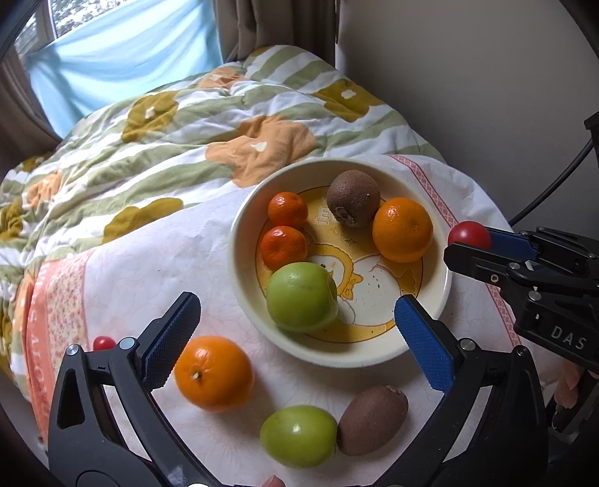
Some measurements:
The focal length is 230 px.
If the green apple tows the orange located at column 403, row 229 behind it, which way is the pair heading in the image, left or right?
left
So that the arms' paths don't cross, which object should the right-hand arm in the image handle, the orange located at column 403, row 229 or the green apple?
the orange
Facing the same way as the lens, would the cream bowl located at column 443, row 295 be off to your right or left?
right
